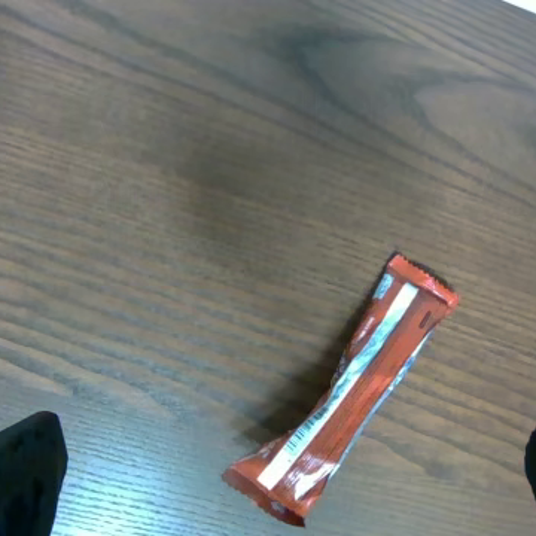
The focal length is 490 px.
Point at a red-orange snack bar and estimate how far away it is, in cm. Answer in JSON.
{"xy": [283, 475], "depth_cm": 25.7}
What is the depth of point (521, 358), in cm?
33.0
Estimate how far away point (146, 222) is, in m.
0.296
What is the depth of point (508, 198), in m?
0.345
